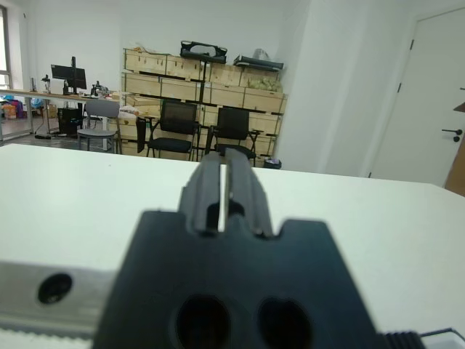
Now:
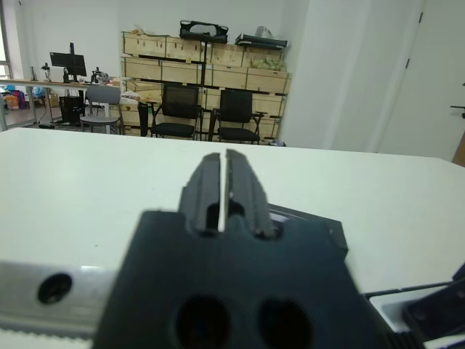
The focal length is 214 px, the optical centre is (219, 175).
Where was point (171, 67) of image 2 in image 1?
[171, 84]
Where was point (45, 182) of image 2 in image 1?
[35, 207]
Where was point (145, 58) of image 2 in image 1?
[146, 74]
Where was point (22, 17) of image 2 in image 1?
[26, 30]
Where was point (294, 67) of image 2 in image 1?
[290, 88]
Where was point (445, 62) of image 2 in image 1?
[436, 88]
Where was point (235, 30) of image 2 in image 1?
[233, 52]
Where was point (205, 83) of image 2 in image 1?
[204, 100]
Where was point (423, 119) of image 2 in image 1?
[415, 142]
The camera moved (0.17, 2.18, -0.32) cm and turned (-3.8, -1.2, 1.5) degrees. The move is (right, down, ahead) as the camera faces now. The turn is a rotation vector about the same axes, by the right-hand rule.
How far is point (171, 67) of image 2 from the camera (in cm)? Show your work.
In image 1: (171, 84)
Lens distortion: small
With the camera's turn undone = (171, 84) rotated by (3.8, 1.2, -1.5) degrees = (172, 68)
Disparity in x = 172 - 171 = 1 px, too small to triangulate
Estimated depth ~ 279.1 cm
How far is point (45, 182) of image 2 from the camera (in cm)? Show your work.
In image 1: (35, 207)
Lens distortion: small
With the camera's turn undone = (35, 207) rotated by (3.8, 1.2, -1.5) degrees = (45, 197)
Disparity in y = 197 - 182 = 15 px
Pixels from centre = 197 - 175 = 22 px
Depth = (focal length * move down - pixels from centre * move ahead) / disparity = (214 * 2.18 - 22 * (-0.32)) / 15 = (466.52 - (-7.04)) / 15 = 473.56 / 15 = 31.6 cm
